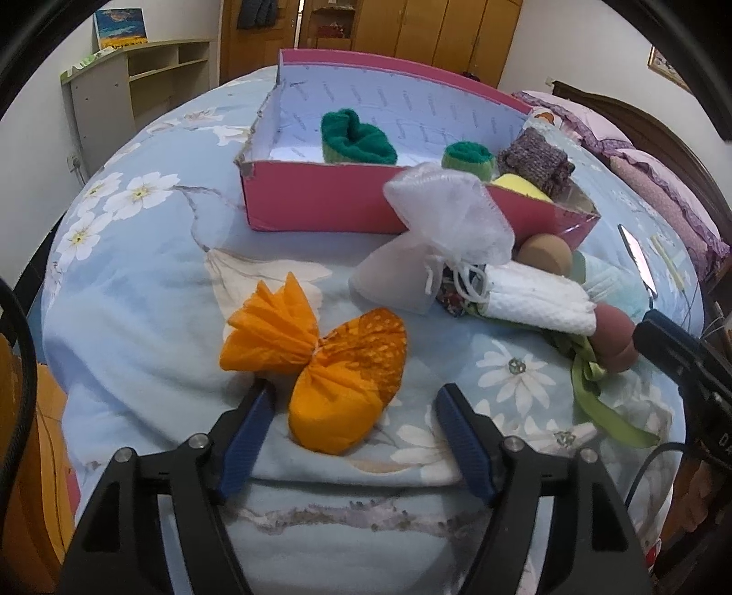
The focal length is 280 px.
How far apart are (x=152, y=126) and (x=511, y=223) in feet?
1.456

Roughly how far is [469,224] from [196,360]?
0.127 m

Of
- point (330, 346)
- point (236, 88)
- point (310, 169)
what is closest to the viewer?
point (330, 346)

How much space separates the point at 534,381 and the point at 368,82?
282 mm

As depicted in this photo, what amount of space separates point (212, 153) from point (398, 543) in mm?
290

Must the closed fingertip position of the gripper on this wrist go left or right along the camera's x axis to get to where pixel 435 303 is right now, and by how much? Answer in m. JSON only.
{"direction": "right", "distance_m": 0.042}

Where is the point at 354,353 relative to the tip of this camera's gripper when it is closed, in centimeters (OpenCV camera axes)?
(0.0, -2.0, -3.1)

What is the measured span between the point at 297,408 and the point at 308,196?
0.105 m

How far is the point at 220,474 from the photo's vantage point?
0.202 ft

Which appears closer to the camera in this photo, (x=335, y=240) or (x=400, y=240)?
(x=400, y=240)

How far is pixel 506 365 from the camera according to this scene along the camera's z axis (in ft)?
0.418

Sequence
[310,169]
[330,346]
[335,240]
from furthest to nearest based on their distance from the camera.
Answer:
[335,240]
[310,169]
[330,346]

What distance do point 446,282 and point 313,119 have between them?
22.4 centimetres

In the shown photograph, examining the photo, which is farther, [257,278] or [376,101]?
[376,101]

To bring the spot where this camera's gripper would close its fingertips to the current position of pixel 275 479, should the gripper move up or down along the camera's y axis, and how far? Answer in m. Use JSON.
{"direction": "down", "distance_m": 0.024}

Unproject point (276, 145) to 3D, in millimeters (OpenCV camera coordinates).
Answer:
(-72, -153, 218)

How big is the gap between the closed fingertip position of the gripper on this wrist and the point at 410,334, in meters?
0.036

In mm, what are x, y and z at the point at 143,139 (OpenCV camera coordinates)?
(-255, -210, 217)

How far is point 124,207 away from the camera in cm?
14.9

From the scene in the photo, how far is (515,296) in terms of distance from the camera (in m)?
0.130

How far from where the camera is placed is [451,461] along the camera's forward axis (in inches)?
3.68

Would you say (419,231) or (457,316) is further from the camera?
(457,316)

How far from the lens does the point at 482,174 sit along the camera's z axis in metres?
0.150

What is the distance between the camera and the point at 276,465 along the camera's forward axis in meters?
0.084

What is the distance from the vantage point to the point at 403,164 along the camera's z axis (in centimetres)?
22.0

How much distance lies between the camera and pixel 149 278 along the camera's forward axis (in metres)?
0.125

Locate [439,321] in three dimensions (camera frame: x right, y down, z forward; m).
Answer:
(0.043, 0.004, 0.137)
